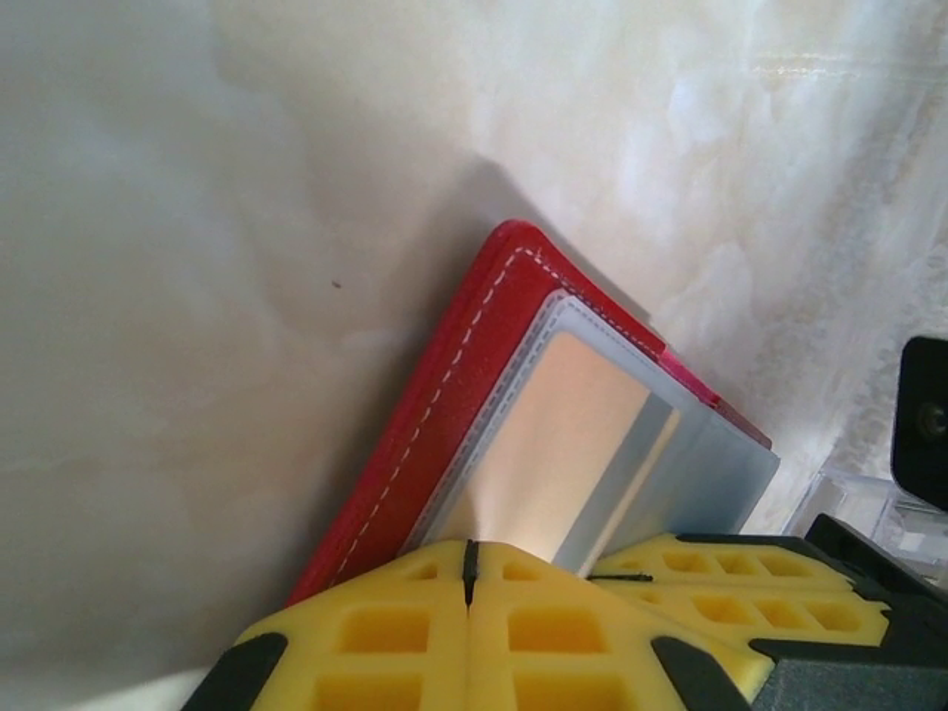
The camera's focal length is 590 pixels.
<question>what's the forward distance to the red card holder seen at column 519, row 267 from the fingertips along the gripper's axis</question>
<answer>0.8 centimeters</answer>
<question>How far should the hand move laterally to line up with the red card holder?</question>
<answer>0.7 centimeters right</answer>
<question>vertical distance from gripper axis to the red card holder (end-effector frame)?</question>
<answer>4.8 centimeters up</answer>
